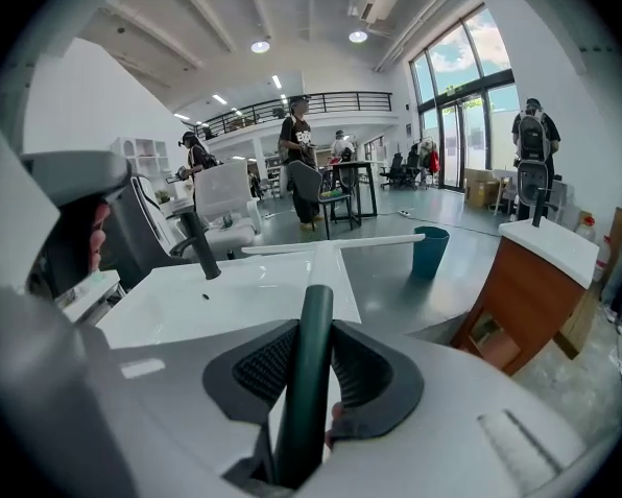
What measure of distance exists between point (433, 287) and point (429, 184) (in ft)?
14.491

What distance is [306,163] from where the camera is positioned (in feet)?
5.330

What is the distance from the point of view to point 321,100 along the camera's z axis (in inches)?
167.87

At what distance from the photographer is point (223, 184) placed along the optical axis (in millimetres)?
1028

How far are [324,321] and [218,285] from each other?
36.2 cm

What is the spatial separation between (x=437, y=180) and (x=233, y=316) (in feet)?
17.521

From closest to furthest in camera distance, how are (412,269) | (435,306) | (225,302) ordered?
(225,302)
(435,306)
(412,269)

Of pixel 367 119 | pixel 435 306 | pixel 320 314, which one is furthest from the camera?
pixel 367 119

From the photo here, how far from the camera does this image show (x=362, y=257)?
1.205 metres

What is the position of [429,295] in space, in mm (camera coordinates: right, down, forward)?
(667, 274, 741)

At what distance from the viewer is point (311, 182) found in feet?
4.396

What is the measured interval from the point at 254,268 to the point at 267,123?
19.974 feet

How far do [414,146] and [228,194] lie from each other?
4.995 m

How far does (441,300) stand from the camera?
0.688m

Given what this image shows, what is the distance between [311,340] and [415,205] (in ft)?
9.649

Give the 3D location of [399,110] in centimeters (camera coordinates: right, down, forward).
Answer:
(300.1, -474.0, 376.7)

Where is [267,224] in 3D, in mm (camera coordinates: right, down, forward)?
(-698, -383, 2449)

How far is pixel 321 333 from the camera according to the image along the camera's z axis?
89 mm

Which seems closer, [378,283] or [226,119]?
[378,283]

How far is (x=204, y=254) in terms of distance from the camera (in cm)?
35.0

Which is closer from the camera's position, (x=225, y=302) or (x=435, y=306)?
(x=225, y=302)

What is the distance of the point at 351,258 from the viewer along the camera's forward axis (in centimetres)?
122.2

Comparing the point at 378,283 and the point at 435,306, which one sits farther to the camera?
the point at 378,283
